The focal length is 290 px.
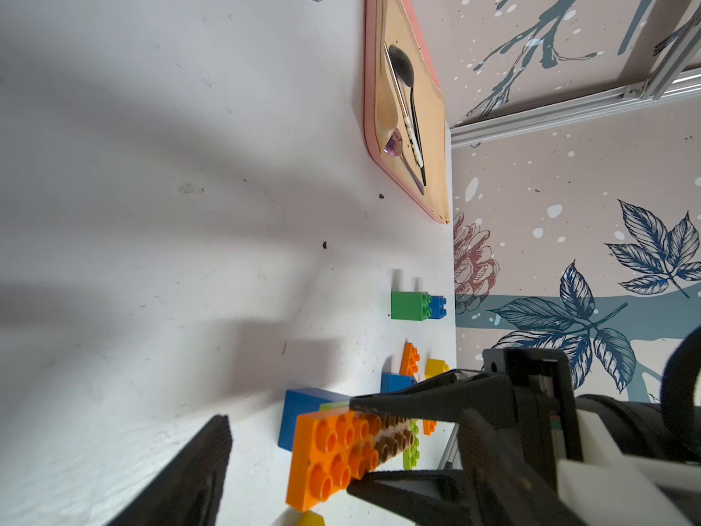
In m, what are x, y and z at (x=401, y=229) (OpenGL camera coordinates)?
(0.070, 0.045, -0.411)

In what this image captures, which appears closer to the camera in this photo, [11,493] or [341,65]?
[11,493]

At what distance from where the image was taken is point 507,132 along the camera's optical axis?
2.639 ft

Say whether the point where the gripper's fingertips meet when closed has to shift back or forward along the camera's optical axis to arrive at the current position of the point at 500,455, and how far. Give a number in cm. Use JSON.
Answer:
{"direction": "back", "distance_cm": 2.1}

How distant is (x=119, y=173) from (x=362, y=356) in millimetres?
240

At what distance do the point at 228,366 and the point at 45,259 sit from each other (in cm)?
8.8

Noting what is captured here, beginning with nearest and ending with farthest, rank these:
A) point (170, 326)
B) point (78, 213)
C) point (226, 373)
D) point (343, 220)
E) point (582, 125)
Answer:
point (78, 213)
point (170, 326)
point (226, 373)
point (343, 220)
point (582, 125)

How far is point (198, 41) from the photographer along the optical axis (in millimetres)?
142

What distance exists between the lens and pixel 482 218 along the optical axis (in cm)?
83.1

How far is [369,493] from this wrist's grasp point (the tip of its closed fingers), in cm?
7.3

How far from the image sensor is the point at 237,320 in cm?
16.0

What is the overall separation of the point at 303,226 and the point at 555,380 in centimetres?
17.0

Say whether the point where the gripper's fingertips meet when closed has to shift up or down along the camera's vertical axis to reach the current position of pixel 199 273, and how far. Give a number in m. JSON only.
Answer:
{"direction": "up", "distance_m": 0.044}

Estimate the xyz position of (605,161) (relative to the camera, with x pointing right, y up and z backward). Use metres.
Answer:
(0.599, 0.225, -0.710)

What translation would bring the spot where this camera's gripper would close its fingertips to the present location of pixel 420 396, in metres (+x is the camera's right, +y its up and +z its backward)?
(0.038, -0.014, -0.055)

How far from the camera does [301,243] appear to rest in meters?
0.21

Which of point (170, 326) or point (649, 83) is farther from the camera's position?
point (649, 83)

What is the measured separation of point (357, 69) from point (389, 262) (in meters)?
0.20

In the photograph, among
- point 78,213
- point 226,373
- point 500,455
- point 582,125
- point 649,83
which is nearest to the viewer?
point 500,455

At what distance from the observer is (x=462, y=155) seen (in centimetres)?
86.1

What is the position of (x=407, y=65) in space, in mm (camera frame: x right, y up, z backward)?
(74, 245, -389)

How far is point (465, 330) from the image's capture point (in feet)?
2.76

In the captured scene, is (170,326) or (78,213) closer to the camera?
(78,213)

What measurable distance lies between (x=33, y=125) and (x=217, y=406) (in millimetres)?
128

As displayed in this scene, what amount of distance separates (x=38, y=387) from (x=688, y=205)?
0.99m

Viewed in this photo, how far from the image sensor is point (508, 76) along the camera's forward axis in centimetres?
67.5

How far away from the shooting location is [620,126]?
2.293 feet
